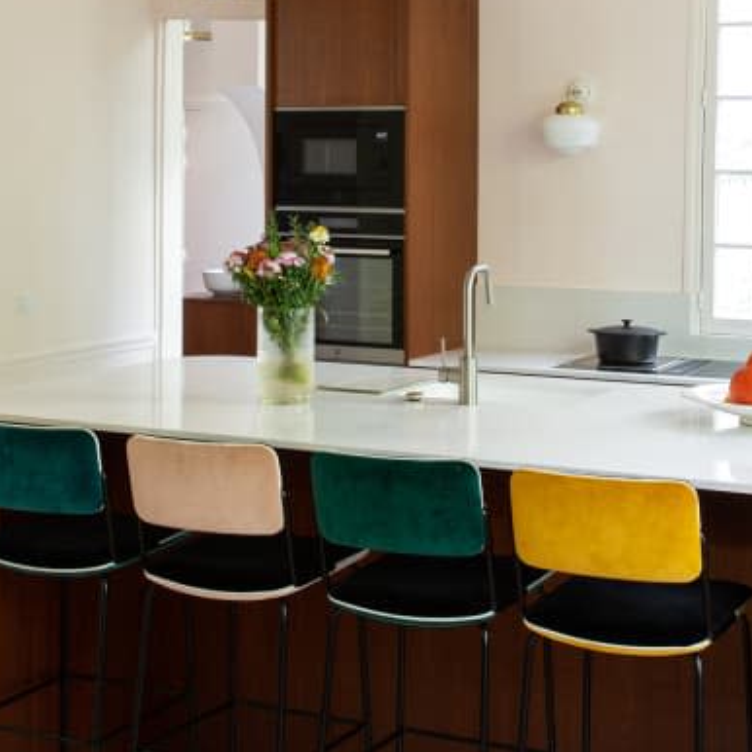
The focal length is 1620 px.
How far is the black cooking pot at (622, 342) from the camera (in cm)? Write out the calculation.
Edges: (590, 335), (663, 335)
True size ≈ 26.0 cm
Size in pixels = 663 − 590 = 73 px
Distance = focal length × true size / size in pixels = 1620 × 26.0 / 73 = 577.0 cm
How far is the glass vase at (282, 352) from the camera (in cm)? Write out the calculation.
Edges: (287, 316), (286, 405)
True size ≈ 21.1 cm
Size in pixels = √((287 − 286)² + (405 − 316)²) = 89 px
Distance = focal length × true size / size in pixels = 1620 × 21.1 / 89 = 384.1 cm
